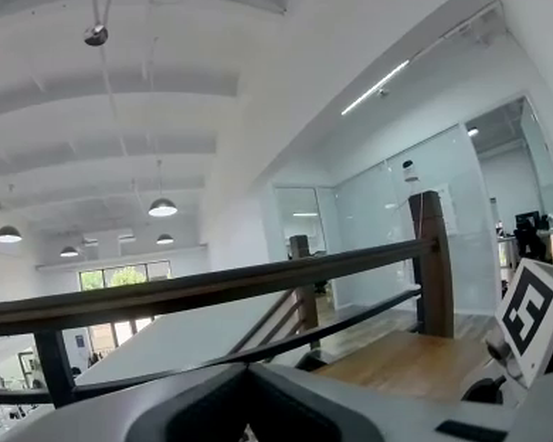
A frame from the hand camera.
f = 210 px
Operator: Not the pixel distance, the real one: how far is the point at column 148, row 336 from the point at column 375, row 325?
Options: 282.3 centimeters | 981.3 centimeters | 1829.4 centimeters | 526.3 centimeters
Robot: 282.3 centimeters
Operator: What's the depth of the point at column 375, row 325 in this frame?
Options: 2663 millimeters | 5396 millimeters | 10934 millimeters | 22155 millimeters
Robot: 2663 millimeters
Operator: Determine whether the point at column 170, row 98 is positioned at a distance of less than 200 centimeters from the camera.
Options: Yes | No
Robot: No
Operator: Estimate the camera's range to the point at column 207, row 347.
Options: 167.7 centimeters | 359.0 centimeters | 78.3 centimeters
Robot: 167.7 centimeters
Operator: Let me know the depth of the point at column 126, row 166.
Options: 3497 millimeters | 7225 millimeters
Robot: 3497 millimeters
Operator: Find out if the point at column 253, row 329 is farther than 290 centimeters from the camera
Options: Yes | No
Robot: No
